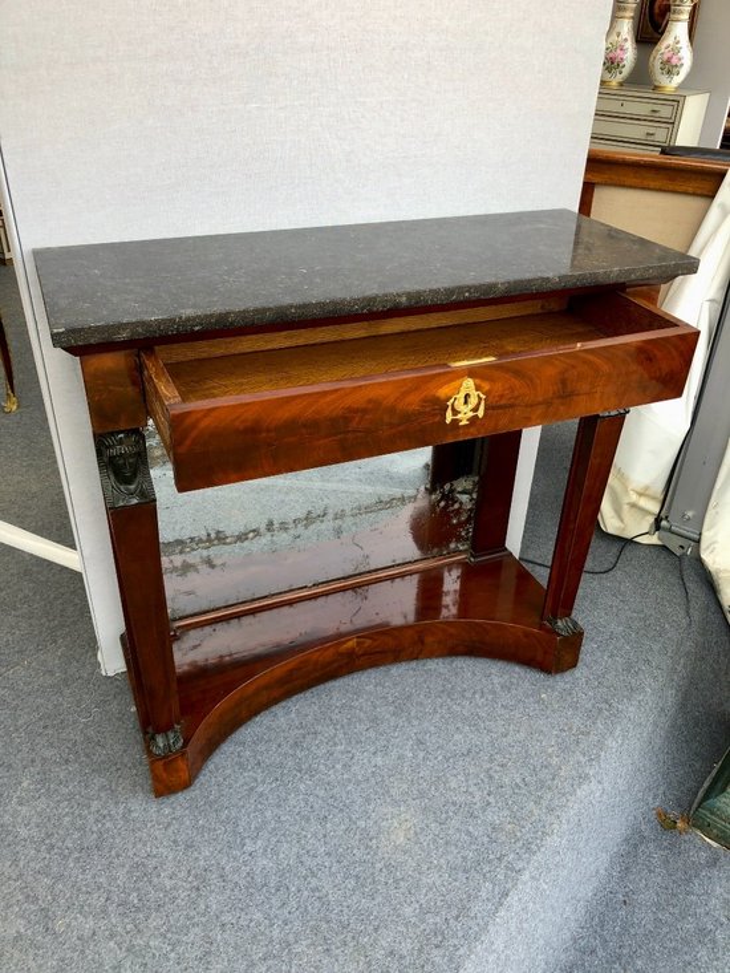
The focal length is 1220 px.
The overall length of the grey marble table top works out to 0.93 m.
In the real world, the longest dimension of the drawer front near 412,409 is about 0.72 m.
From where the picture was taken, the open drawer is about 1.63 m away.
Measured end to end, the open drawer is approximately 0.77 m.
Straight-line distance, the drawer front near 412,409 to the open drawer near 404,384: 0.04 m.
